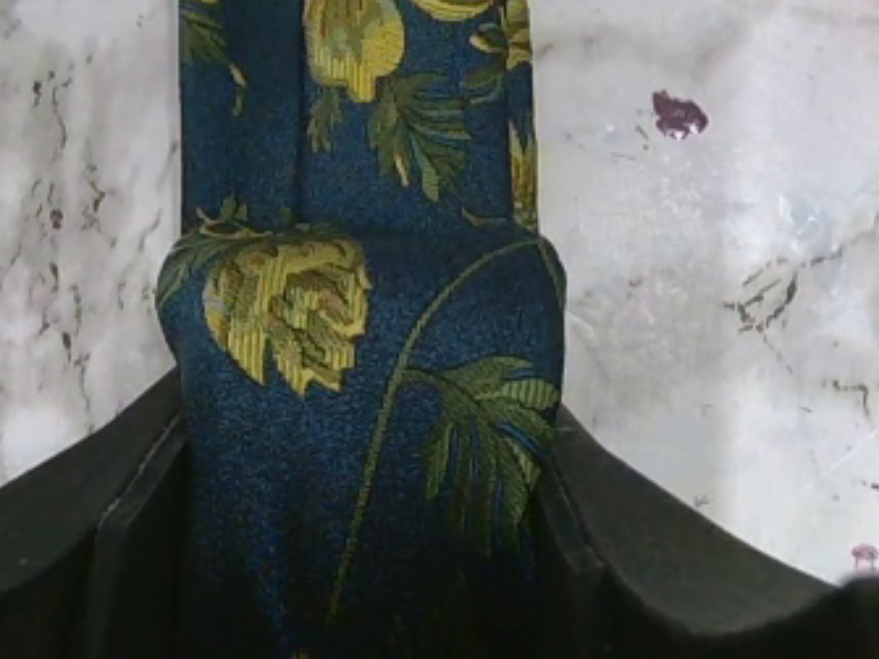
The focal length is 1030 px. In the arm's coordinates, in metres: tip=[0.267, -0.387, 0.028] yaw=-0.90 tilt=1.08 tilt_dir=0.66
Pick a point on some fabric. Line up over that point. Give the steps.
Fabric: at (363, 287)
Spot straight below the gripper: (369, 391)
Error right in the image: about 0.000 m
Error up in the image: about 0.006 m
Image right, in the arm's axes = (cos(yaw), sin(yaw)) = (cos(-0.90), sin(-0.90)) = (0.622, -0.783)
Image up, in the arm's axes = (-sin(yaw), cos(yaw)) = (0.783, 0.622)
Move = error right * image right + error up * image up = 0.000 * (0.622, -0.783) + 0.006 * (0.783, 0.622) = (0.005, 0.004) m
Target = tip + move = (0.267, -0.387) + (0.005, 0.004) = (0.272, -0.383) m
Length of the move = sqrt(0.005^2 + 0.004^2) = 0.006 m
Lined up to begin with (within 0.02 m)? 0.006 < 0.02, so yes
